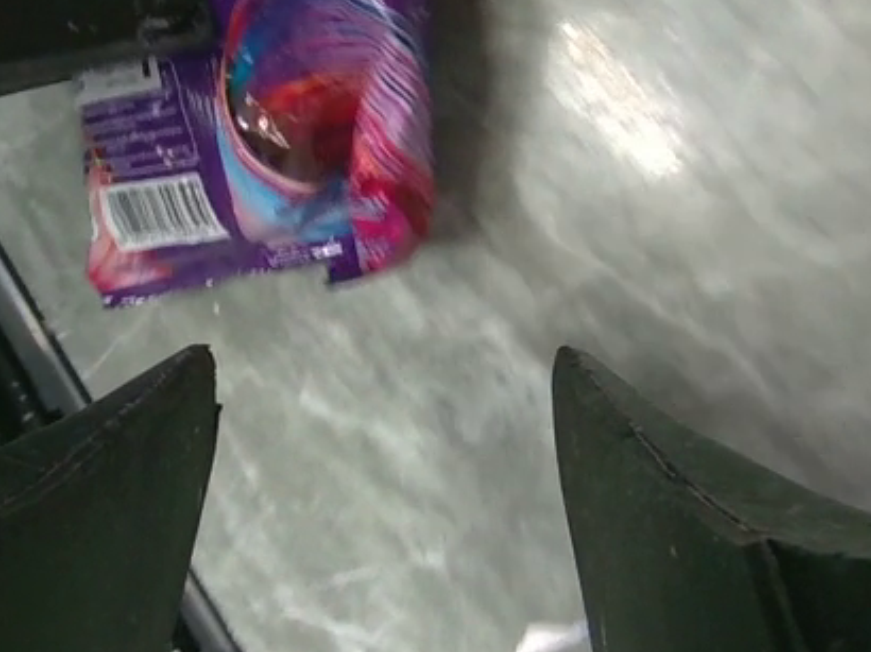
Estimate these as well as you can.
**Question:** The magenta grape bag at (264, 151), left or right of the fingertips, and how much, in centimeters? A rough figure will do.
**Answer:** left: 3 centimeters

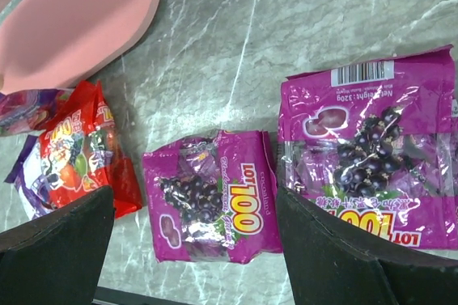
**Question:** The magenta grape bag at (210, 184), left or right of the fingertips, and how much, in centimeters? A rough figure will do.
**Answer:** right: 1 centimeter

